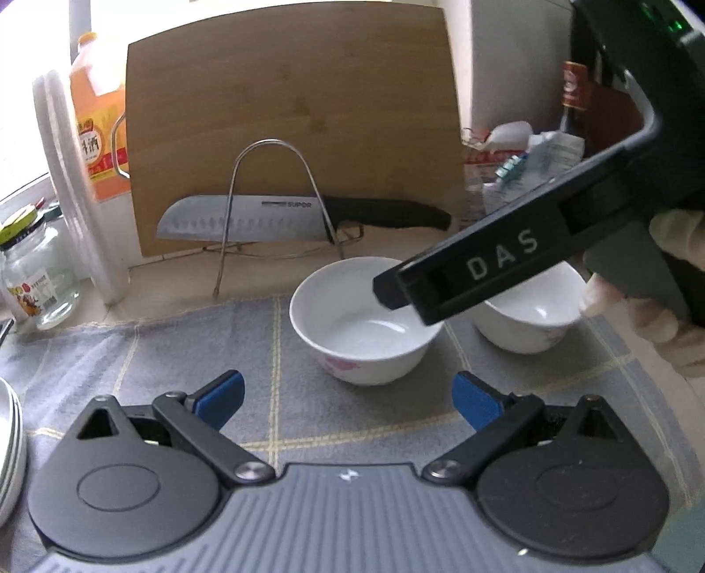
Give an estimate of the distance between point x=317, y=447 and point x=109, y=299. (Unit: millimetres) 301 millimeters
Give an estimate of the distance between point x=573, y=419 and point x=486, y=126. (Unit: millimetres) 401 millimeters
Give an estimate of the distance between point x=243, y=119 and point x=89, y=238. (Unit: millimetres) 212 millimeters
Give me the range from the camera to point x=317, y=447. (Unit: millimetres) 199 millimeters
